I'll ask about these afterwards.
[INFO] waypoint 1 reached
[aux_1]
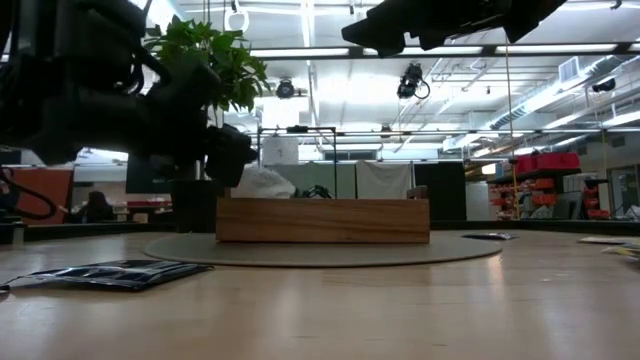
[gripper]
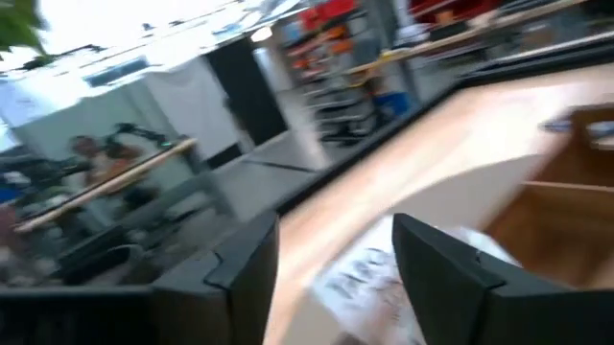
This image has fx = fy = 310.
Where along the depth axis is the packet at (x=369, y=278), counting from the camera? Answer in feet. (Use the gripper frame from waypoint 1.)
0.5 feet

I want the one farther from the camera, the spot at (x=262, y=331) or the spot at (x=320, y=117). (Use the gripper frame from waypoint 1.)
the spot at (x=320, y=117)

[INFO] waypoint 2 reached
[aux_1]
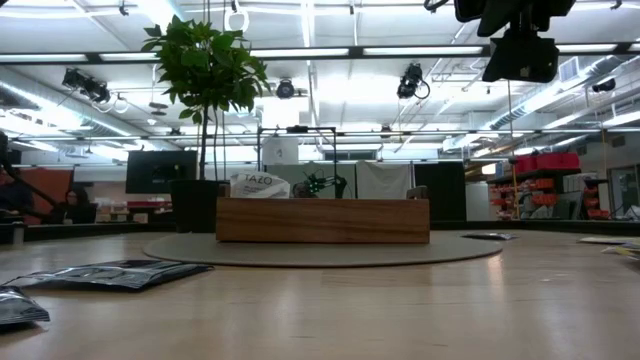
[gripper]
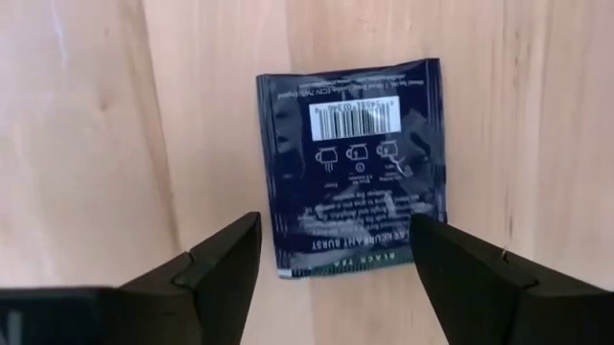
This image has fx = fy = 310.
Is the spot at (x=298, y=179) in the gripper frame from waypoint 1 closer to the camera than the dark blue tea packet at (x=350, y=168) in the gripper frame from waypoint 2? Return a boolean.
false

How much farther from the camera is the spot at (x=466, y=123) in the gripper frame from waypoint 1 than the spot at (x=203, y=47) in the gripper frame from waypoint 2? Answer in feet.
1.2 feet

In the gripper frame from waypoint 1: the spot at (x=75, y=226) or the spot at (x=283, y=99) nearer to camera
the spot at (x=75, y=226)

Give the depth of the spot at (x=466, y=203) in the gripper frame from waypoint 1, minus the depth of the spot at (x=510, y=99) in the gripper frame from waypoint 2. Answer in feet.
0.6 feet

